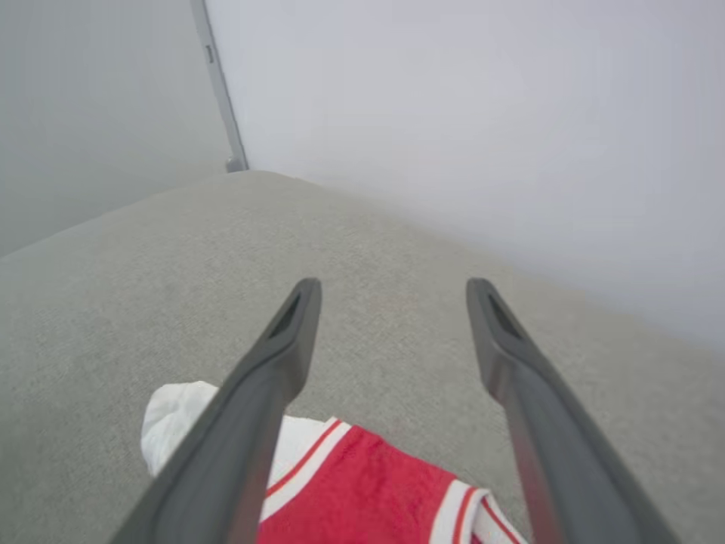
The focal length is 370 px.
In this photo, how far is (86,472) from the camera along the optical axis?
23.6 cm

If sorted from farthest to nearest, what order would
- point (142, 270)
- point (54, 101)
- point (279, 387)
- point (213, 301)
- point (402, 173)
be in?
point (54, 101) > point (402, 173) > point (142, 270) > point (213, 301) > point (279, 387)

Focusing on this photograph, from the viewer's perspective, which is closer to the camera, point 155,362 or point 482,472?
point 482,472

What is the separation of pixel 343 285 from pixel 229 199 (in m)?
0.287

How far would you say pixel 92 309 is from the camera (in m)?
0.360

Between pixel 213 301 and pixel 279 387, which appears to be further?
pixel 213 301

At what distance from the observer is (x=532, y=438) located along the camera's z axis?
65 mm

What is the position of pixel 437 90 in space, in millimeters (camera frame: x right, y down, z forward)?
(110, -268, 531)

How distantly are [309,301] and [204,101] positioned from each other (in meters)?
1.013

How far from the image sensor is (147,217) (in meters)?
0.515

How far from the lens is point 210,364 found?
0.289m

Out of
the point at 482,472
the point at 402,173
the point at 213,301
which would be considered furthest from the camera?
the point at 402,173

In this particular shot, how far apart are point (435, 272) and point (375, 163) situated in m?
0.389

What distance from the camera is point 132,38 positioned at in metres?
0.776

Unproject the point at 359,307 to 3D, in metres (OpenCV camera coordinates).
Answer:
(-0.002, 0.031, 0.324)

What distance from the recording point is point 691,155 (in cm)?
34.9

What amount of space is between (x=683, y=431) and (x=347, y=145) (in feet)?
2.175

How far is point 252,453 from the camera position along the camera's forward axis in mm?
67

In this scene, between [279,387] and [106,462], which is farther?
[106,462]

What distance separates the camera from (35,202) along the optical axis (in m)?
0.776

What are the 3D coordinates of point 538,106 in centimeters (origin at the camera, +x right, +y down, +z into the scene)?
(21.9, -20.6, 44.0)

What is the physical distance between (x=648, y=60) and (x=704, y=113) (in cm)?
7.6

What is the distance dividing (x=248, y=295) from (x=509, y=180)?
0.385 m
